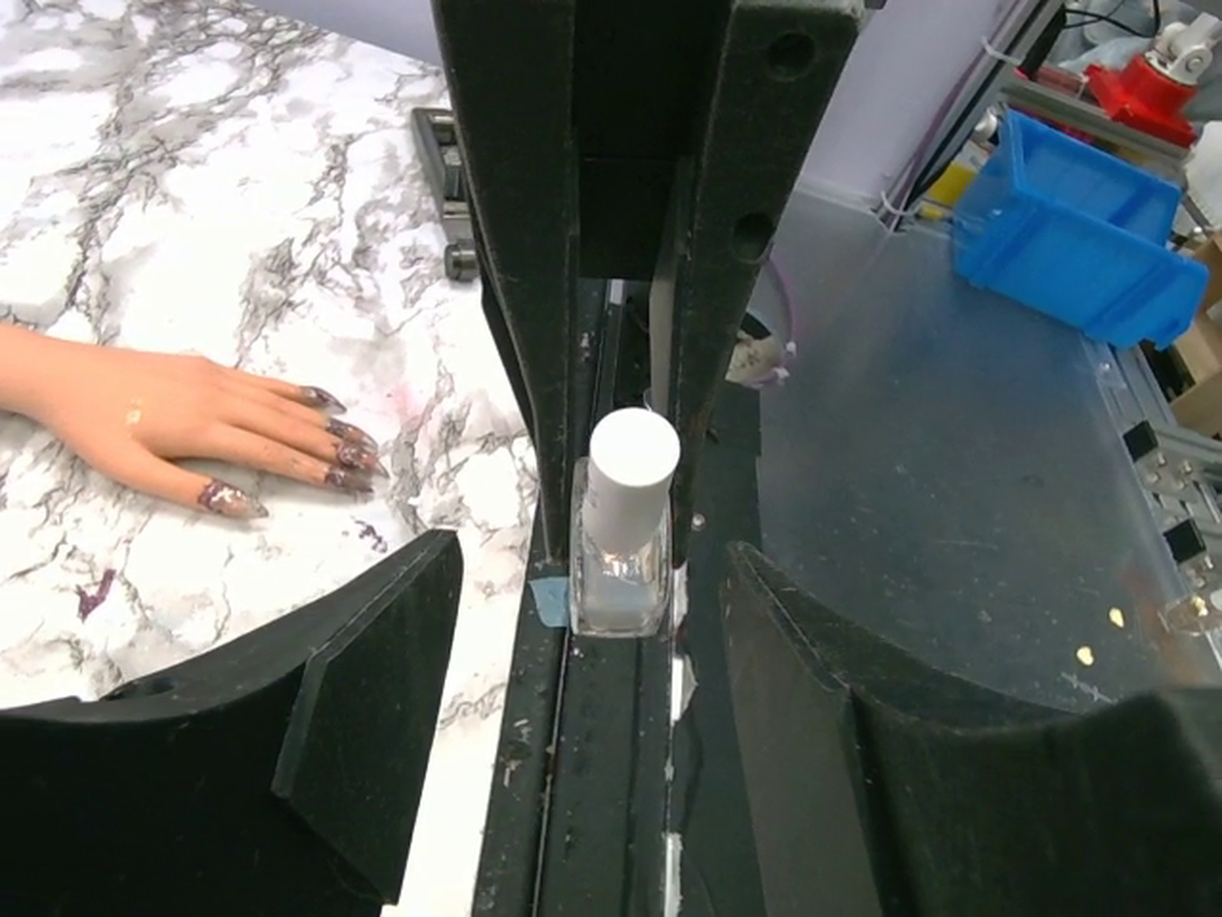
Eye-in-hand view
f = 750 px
For a two-finger grasp, how wide is the white cap? Use mm. Answer in JSON.
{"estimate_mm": 14}

how far the white cap at pixel (634, 440) from the small bottle at pixel (621, 486)
Use mm. Answer in JSON.
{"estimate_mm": 9}

